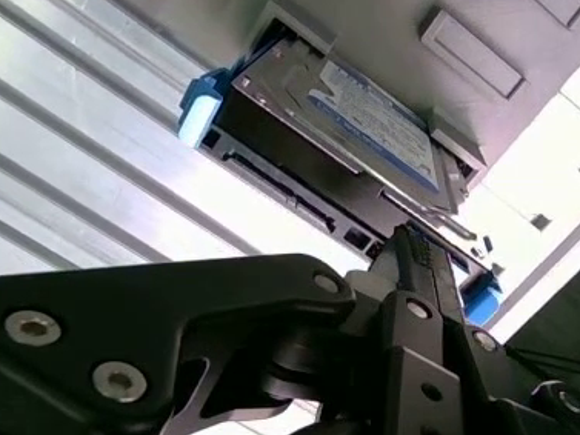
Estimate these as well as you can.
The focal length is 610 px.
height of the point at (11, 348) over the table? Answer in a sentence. Measured up from the table, the point at (11, 348) is at 11.1 in.
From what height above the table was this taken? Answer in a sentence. The lens's height over the table is 13.3 in.
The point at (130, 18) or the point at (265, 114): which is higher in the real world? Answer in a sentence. Of the point at (130, 18) and the point at (265, 114), the point at (265, 114) is higher.
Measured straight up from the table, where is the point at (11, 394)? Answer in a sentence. The point at (11, 394) is 11.2 in above the table.
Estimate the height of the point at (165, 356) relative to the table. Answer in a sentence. Measured up from the table, the point at (165, 356) is at 10.7 in.
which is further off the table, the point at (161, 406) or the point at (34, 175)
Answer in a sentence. The one that's higher is the point at (161, 406).
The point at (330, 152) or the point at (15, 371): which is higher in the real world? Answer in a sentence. Of the point at (330, 152) and the point at (15, 371), the point at (15, 371) is higher.
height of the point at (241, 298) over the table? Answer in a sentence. The point at (241, 298) is 9.9 in above the table.
